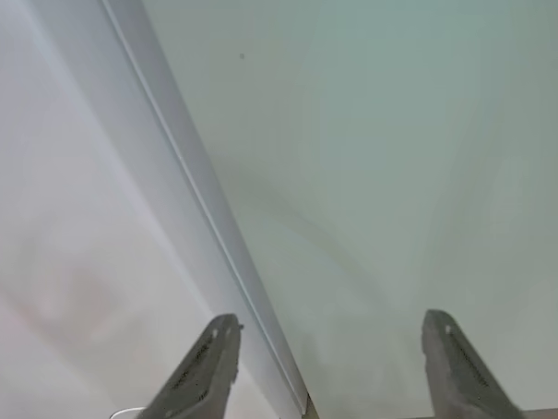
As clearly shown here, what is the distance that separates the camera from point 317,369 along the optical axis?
1.064 feet

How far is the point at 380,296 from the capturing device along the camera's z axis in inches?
10.39

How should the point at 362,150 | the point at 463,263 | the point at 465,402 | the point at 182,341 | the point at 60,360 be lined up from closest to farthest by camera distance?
1. the point at 465,402
2. the point at 362,150
3. the point at 463,263
4. the point at 182,341
5. the point at 60,360

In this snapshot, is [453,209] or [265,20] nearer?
[265,20]

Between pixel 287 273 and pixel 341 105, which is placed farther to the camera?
pixel 287 273

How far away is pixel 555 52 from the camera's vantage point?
0.165 m

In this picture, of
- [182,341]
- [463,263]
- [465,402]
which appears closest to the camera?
[465,402]

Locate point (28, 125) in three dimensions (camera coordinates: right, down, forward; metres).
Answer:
(-0.108, -0.036, 0.209)

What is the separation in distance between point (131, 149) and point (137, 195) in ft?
0.075

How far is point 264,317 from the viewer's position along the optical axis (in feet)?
1.043

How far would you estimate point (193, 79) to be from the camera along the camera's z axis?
190 mm

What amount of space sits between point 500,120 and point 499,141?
0.034 feet

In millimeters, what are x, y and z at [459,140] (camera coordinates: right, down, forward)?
(80, -30, 193)

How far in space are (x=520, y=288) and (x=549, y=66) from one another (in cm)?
13.5

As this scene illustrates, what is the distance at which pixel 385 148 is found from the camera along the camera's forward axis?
0.654 ft

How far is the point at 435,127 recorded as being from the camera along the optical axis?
0.624 feet

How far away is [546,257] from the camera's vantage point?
230 mm

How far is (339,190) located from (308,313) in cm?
9.9

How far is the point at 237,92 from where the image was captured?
0.628 feet

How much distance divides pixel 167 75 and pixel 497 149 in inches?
5.70

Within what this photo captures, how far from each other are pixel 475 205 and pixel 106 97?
177mm

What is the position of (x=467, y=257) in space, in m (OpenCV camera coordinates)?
(0.104, 0.027, 0.237)

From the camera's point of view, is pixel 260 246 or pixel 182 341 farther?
pixel 182 341
